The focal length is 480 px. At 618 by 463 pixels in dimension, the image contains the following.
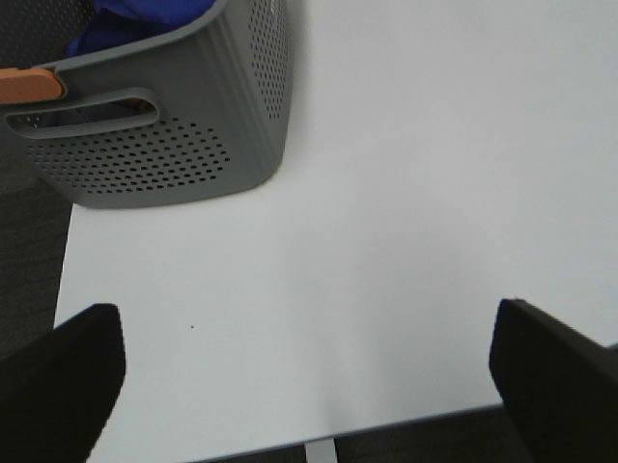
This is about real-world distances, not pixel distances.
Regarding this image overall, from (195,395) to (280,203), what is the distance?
0.18 m

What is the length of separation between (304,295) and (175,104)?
18.4 centimetres

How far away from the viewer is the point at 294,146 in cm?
48.9

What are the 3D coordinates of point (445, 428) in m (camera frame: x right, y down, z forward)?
(0.262, 0.413, 0.909)

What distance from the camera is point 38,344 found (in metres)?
0.09

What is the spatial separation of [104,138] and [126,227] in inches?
4.79

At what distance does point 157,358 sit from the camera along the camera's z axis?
1.300 ft

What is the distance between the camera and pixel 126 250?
459mm

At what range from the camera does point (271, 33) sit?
0.45 meters

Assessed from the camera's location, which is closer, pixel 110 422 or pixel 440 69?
pixel 110 422

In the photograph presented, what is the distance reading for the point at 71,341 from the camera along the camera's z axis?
0.10m

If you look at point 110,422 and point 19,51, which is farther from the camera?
point 19,51

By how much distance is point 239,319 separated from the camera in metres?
0.40

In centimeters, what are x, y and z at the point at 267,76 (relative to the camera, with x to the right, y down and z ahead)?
(-3.6, -12.2, 43.3)

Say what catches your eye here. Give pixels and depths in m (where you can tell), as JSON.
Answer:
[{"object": "towel", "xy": [145, 11]}, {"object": "grey perforated basket", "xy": [174, 146], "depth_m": 0.393}]

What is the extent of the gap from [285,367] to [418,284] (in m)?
0.12

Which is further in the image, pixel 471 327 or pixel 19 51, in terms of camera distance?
pixel 19 51

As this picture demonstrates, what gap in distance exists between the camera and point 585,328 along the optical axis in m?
0.34
